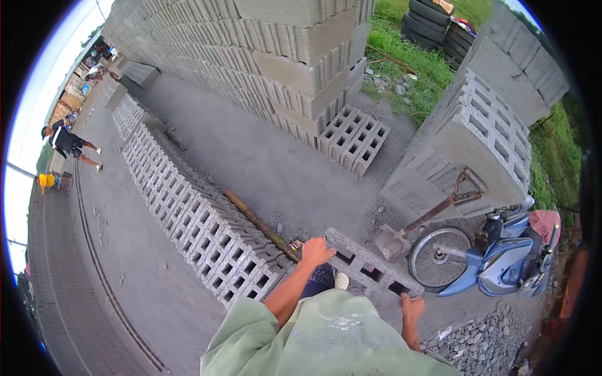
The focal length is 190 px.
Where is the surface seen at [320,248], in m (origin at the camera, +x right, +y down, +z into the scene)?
(0.060, 0.146, 0.558)

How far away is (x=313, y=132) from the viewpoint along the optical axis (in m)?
1.211

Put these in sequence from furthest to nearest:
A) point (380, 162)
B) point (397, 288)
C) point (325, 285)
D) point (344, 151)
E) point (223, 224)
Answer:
point (380, 162)
point (344, 151)
point (223, 224)
point (325, 285)
point (397, 288)

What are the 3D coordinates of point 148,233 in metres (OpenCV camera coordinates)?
(-1.640, 0.374, 1.579)

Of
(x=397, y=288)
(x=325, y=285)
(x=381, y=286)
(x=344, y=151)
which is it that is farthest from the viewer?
(x=344, y=151)

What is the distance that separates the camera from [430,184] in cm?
75.3

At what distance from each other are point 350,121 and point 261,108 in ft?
2.345

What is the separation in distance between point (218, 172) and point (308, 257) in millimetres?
1363

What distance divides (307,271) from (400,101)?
1719 millimetres

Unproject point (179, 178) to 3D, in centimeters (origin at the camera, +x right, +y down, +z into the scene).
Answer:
(-81.8, -13.7, 112.5)

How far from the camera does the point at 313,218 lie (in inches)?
54.70

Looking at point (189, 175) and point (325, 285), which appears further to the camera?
point (189, 175)

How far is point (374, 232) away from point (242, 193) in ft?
3.477

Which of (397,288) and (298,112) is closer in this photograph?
(397,288)

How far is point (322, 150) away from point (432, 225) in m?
1.066

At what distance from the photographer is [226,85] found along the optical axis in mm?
1351

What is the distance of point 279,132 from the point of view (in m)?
1.588

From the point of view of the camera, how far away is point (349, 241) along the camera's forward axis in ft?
1.912

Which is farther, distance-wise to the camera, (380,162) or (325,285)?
(380,162)

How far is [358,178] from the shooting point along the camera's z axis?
1391 mm

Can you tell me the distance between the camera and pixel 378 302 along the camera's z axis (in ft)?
3.842

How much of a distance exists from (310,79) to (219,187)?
3.911 feet

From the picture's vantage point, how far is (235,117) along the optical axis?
172.1cm
